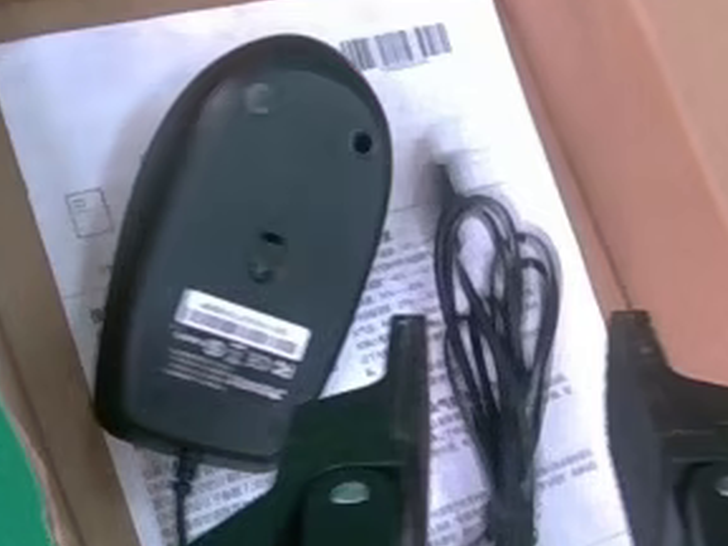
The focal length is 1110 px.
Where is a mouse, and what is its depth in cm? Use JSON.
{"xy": [259, 193], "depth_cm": 24.9}
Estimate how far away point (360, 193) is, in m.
0.259
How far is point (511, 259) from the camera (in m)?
0.318
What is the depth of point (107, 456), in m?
0.276
